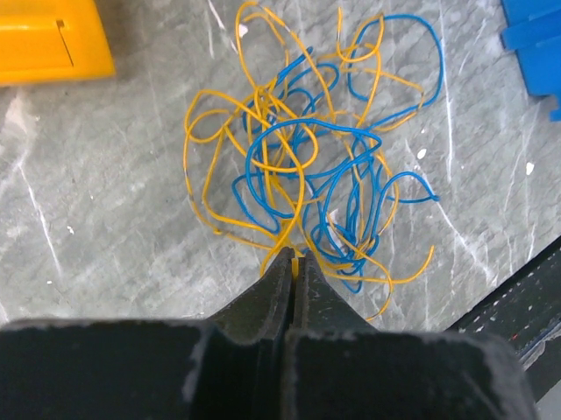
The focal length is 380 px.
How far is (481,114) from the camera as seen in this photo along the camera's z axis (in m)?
0.269

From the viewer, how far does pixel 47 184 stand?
0.202 m

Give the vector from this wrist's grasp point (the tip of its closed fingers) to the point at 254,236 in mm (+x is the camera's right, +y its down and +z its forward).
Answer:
(-23, -2, 85)

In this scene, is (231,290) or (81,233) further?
(231,290)

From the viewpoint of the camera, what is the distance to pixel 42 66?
166 millimetres

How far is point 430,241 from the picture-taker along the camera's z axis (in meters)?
0.271

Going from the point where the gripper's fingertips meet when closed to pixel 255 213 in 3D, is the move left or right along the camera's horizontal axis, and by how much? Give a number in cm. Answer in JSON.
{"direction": "left", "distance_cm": 2.3}

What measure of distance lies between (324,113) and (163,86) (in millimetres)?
95

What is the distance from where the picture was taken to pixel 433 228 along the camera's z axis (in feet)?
0.885

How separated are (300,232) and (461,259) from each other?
0.135 metres

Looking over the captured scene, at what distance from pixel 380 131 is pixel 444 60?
0.234 ft

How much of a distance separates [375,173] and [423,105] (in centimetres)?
6.0

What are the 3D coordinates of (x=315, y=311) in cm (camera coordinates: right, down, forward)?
(0.8, 2.3, 8.4)

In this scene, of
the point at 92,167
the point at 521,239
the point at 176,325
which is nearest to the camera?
the point at 176,325

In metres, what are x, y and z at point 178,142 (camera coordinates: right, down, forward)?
(-0.056, -0.038, 0.216)

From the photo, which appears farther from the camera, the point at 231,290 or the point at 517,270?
the point at 517,270

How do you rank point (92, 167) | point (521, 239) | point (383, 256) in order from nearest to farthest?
point (92, 167), point (383, 256), point (521, 239)

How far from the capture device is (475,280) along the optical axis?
0.287 metres

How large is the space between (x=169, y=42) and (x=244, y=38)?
41 millimetres

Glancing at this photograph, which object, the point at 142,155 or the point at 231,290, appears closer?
the point at 142,155

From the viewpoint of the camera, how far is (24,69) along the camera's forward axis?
0.544 ft

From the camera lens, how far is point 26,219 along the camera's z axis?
0.662 ft

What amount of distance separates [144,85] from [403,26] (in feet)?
0.548

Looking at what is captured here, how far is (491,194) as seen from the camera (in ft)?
0.922

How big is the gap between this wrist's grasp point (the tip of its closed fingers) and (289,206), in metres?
0.090

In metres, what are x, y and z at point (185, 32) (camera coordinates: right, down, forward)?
(-0.051, -0.096, 0.210)

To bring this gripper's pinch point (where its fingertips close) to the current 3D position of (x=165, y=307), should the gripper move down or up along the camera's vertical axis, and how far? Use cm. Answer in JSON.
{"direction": "down", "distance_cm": 3.8}
